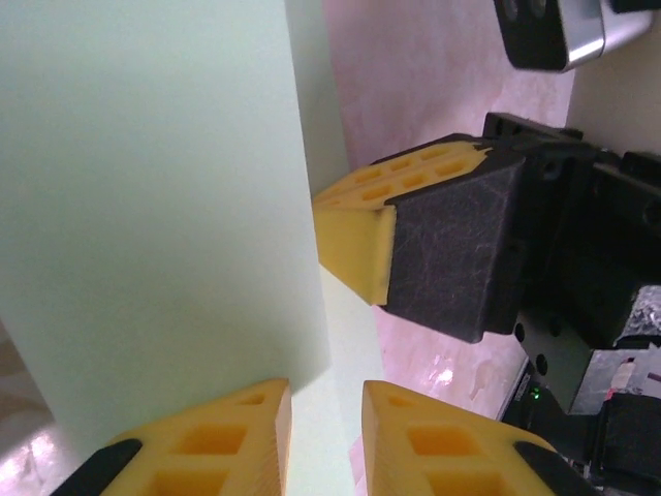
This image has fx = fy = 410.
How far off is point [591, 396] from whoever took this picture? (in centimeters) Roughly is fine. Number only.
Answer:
11
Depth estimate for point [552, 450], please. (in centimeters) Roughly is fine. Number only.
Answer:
6
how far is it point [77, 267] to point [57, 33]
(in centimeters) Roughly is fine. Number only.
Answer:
5
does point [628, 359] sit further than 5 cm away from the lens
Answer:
Yes.
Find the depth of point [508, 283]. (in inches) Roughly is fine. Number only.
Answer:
5
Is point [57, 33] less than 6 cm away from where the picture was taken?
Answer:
No.
